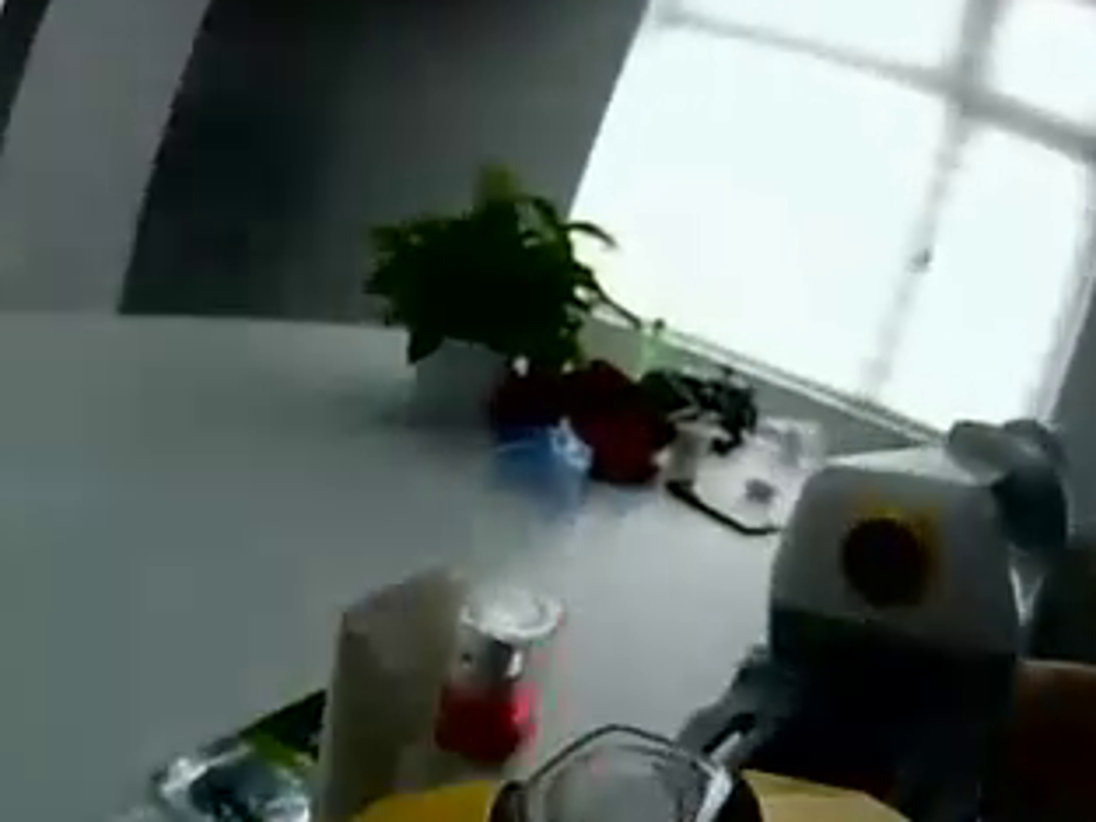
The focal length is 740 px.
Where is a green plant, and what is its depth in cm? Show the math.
Pixel: (495, 278)
Endpoints: (377, 261), (594, 273)
Size in pixels = √((594 − 377)² + (273 − 261)²) = 217 px
Real size ≈ 32.1 cm
Depth = focal length × real size ÷ size in pixels = 740 × 32.1 ÷ 217 = 109.5 cm
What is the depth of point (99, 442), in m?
0.59
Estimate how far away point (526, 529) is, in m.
0.76
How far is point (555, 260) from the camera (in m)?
1.02
